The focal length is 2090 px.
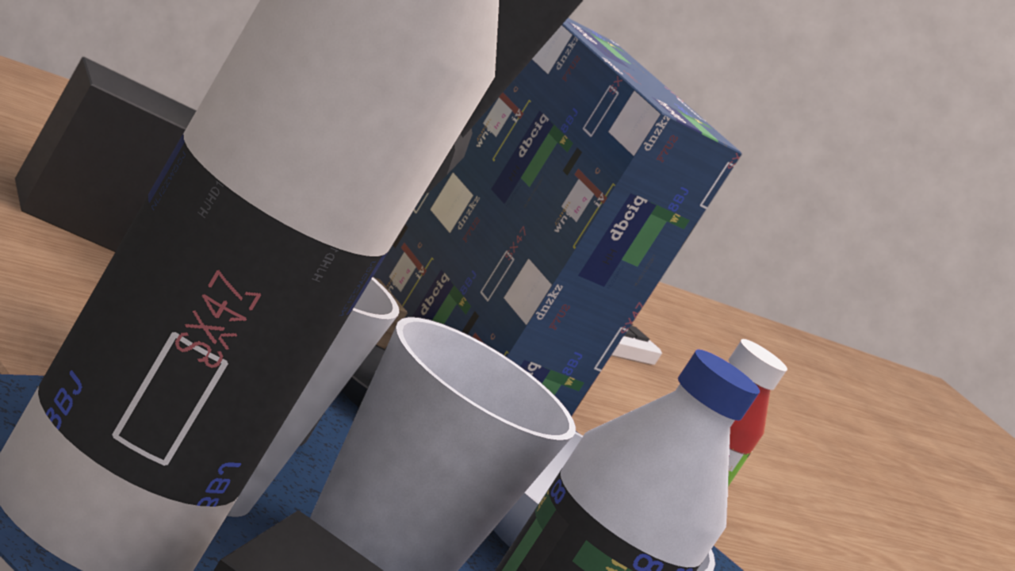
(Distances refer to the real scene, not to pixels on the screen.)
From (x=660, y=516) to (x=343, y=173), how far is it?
186 mm

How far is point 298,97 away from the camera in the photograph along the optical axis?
28.90 inches

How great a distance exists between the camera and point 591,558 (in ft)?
2.669

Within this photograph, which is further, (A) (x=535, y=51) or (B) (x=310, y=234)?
(A) (x=535, y=51)

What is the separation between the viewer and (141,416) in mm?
764

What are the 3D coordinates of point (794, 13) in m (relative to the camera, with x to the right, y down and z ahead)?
(0.483, -0.459, 3.527)

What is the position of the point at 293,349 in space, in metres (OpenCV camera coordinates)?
(-0.079, 0.023, 0.769)

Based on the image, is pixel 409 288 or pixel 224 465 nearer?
pixel 224 465

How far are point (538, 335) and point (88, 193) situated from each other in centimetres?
24.8

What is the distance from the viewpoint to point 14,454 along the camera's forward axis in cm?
79.2

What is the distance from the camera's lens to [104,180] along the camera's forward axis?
109.2 cm

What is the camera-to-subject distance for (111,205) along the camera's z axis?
3.604 ft

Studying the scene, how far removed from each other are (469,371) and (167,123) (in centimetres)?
25.3

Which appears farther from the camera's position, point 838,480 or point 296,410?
point 838,480

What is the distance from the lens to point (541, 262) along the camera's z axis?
1.121m

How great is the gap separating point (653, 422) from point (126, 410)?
0.669 feet

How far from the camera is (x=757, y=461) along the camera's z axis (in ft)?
4.801
